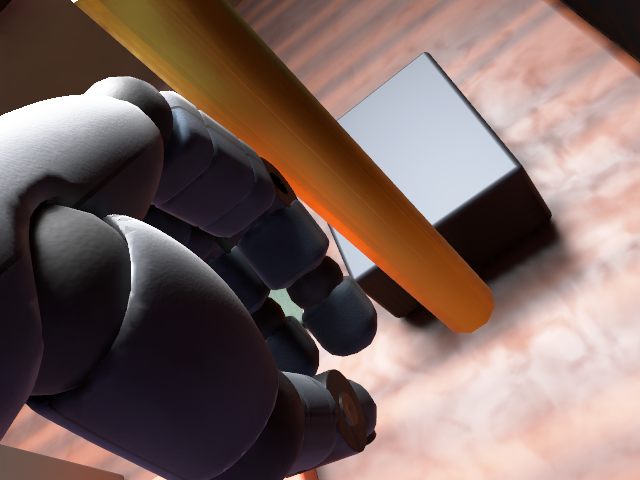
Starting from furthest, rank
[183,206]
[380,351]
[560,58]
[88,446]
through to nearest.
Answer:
1. [88,446]
2. [560,58]
3. [380,351]
4. [183,206]

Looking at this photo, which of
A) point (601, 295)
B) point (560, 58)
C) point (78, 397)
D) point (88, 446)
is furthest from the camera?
point (88, 446)

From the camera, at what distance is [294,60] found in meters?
0.638

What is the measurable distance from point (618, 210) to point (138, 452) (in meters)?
0.346

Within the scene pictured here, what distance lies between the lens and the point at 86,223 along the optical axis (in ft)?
0.241

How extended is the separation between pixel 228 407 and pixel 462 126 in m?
0.326

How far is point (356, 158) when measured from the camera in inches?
7.35

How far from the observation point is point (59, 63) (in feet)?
5.123

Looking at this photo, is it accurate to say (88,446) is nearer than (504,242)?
No

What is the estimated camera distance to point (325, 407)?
0.373 ft

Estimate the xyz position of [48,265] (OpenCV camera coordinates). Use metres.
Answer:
(-0.030, 0.003, 0.067)

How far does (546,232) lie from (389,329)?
4.66 inches

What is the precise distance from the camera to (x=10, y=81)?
61.37 inches

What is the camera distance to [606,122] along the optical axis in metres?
0.392

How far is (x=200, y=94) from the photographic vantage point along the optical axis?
15.3 cm

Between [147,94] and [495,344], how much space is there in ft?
0.983

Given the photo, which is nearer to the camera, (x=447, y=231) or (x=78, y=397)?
(x=78, y=397)

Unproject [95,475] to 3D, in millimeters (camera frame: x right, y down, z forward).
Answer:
(-171, 179, 467)

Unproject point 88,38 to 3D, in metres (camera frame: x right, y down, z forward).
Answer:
(-0.581, -0.505, 1.538)

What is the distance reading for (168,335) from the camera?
7.4 centimetres

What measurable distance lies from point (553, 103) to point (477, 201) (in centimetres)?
12.5

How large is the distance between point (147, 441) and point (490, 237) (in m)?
0.323

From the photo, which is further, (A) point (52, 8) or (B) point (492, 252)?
(A) point (52, 8)
